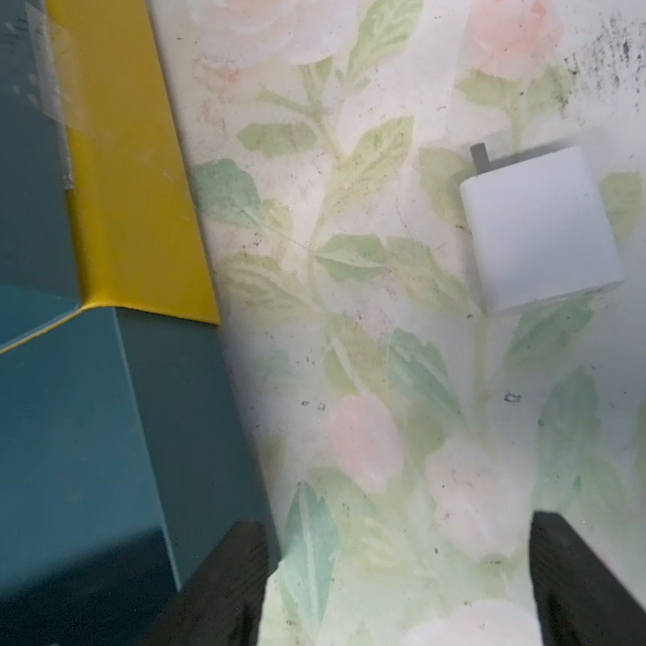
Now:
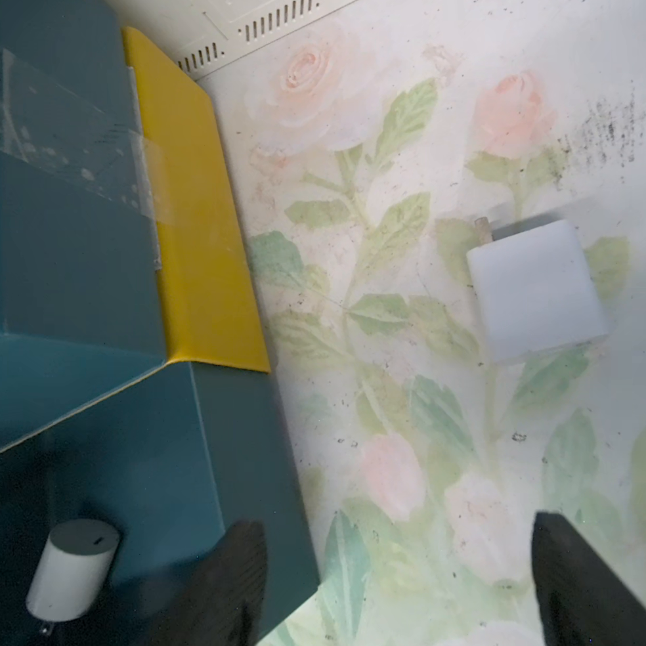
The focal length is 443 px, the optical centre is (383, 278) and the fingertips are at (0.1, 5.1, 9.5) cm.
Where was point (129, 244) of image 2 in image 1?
[24, 151]
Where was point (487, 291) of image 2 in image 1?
[484, 229]
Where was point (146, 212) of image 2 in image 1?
[51, 112]
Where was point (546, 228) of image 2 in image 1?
[556, 155]
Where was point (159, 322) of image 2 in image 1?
[69, 255]
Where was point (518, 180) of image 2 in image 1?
[518, 105]
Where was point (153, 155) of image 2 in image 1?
[61, 42]
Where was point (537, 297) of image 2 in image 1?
[543, 236]
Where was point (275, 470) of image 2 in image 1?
[226, 437]
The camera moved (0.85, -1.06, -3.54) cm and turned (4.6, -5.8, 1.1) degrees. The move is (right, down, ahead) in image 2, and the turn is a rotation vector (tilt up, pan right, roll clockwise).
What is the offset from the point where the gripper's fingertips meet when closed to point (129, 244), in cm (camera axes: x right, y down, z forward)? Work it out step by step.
Same point in image 1: (24, 151)
Lens distortion: small, but non-square pixels can throw off triangulation
Depth ≈ 19.1 cm
Right of the camera = (x − centre x) × depth ÷ focal length = (129 − 383) × 19.1 ÷ 443 = -11.0 cm
Down from the camera = (y − centre y) × depth ÷ focal length = (244 − 278) × 19.1 ÷ 443 = -1.5 cm
From the fingertips = (right, down, depth) − fingertips = (-11.0, -1.5, 19.1) − (0.1, 5.1, 9.5) = (-11.1, -6.6, 9.6) cm
Between the fingers? no
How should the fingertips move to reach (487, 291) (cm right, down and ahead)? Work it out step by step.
Same point in image 1: (484, 229)
Lens distortion: small
Corrected for the turn = (484, 229) rotated by (-4.6, 5.8, -1.1) degrees = (531, 261)
Parallax in x = 531 − 487 = 44 px
Pixels from centre = 531 − 383 = 148 px
Depth = (focal length × move right − pixels from centre × move ahead) ÷ parallax = (443 × 0.85 − 148 × (-3.54)) ÷ 44 = (376.55 − (-523.92)) ÷ 44 = 900.47 ÷ 44 = 20.5 cm
Right of the camera = (x − centre x) × depth ÷ focal length = (487 − 383) × 20.5 ÷ 443 = 4.8 cm
Down from the camera = (y − centre y) × depth ÷ focal length = (291 − 278) × 20.5 ÷ 443 = 0.6 cm
From the fingertips = (right, down, depth) − fingertips = (4.8, 0.6, 20.5) − (0.1, 5.1, 9.5) = (4.7, -4.5, 11.0) cm
Between the fingers? no
